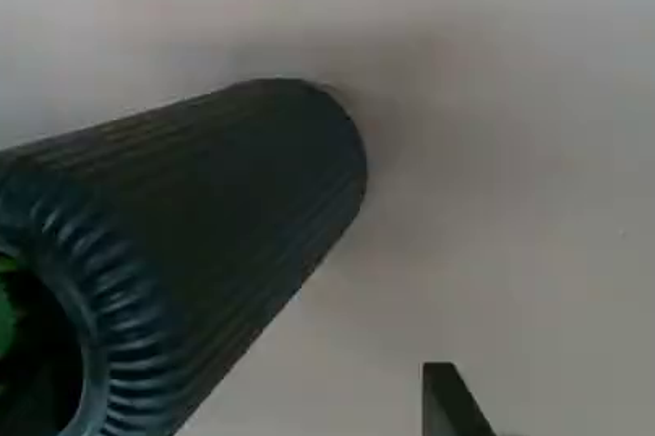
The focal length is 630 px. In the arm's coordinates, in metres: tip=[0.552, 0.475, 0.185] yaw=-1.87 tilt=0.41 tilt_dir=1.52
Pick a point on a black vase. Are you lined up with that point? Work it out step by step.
Black vase: pixel (172, 226)
Going straight down, the gripper lands at: (397, 190)
Offset right in the image ~ -0.021 m
Offset up in the image ~ 0.033 m (measured parallel to the ground, though from here the point appears below the landing spot)
Image right, in the arm's axes = (cos(yaw), sin(yaw)) = (cos(-1.87), sin(-1.87)) = (-0.295, -0.956)
Image up, in the arm's axes = (-sin(yaw), cos(yaw)) = (0.956, -0.295)
Move = offset right * image right + offset up * image up = -0.021 * (-0.295, -0.956) + 0.033 * (0.956, -0.295) = (0.038, 0.010) m
New position = tip + move = (0.552, 0.475) + (0.038, 0.010) = (0.590, 0.485) m
Distance to move = sqrt(0.038**2 + 0.010**2) = 0.039 m
Lined up (within 0.02 m)? 0.039 >= 0.02, so no
